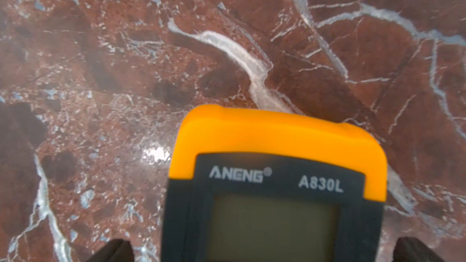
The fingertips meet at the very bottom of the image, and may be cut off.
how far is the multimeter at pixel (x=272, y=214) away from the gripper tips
approx 2.0 centimetres
